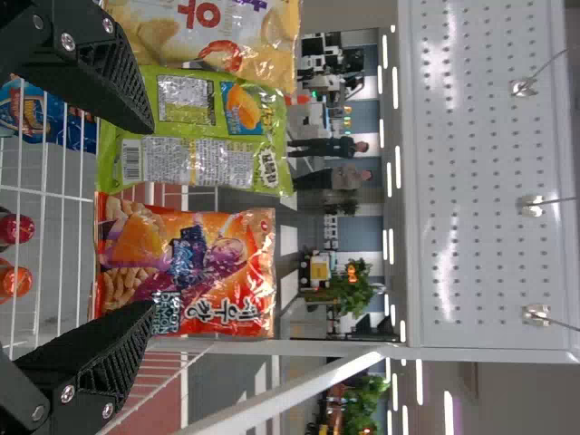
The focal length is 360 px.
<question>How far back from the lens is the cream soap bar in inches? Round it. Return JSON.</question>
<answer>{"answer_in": null}</answer>
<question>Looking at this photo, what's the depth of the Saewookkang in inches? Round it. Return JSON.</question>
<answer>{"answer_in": 16}</answer>
